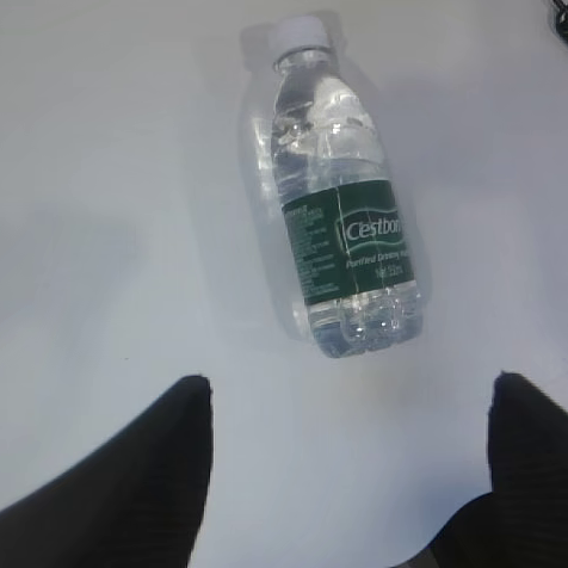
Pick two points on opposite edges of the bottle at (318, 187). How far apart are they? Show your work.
True size ~ 5.6 cm
Endpoints: (280, 197), (386, 171)
Size in the image = sqrt((386 - 280)**2 + (197 - 171)**2) = 109 px
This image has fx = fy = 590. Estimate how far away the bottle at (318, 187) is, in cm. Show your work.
Depth = focal length * true size / size in the image = 590 * 5.6 / 109 = 30.3 cm
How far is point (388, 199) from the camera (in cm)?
29.5
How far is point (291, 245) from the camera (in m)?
0.304
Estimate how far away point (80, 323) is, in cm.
32.6
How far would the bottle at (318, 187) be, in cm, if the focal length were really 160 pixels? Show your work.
Depth = focal length * true size / size in the image = 160 * 5.6 / 109 = 8.2 cm
